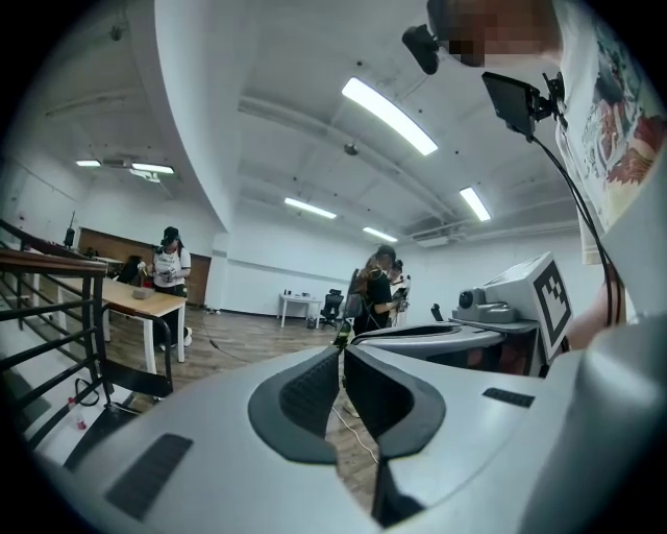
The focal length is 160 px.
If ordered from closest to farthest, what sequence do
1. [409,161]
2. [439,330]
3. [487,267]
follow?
[439,330]
[409,161]
[487,267]

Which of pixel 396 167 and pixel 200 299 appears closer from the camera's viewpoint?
pixel 396 167

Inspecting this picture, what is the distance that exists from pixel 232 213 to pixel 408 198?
4.44m

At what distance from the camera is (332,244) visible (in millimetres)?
5219

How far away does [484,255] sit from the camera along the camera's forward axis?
10.754 ft

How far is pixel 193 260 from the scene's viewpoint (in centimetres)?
333.4

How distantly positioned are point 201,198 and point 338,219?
373.9 cm

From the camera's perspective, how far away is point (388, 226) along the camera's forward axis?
476.7 centimetres

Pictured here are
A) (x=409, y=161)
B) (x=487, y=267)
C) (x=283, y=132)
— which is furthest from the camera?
(x=487, y=267)

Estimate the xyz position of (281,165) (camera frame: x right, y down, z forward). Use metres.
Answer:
(-1.230, -2.160, 2.884)

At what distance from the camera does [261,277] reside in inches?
165.29

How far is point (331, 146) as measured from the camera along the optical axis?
2200 mm

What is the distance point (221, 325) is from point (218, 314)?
0.94 metres

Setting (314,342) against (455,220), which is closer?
(314,342)

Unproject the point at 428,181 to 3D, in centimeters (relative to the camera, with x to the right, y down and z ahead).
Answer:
(187.8, -181.8, 285.9)

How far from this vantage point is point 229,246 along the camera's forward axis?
3769mm

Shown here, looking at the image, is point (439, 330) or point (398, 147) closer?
point (439, 330)

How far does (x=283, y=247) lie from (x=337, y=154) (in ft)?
9.58

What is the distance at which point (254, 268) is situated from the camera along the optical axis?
4.13 m

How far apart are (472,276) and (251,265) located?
6.03 metres

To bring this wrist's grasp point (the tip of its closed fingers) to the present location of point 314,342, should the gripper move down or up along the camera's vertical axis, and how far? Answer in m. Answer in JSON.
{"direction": "down", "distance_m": 1.435}

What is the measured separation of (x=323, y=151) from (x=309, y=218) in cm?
237.0

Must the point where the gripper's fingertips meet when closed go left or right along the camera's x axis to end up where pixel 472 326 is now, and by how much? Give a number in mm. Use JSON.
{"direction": "right", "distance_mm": 118}

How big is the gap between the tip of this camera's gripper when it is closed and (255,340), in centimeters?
304.6

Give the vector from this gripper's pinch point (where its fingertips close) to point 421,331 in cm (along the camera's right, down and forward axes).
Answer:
(7.7, 1.3, 3.9)

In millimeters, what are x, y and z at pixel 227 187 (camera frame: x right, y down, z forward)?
(-2262, -1619, 2584)

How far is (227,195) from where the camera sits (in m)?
2.75
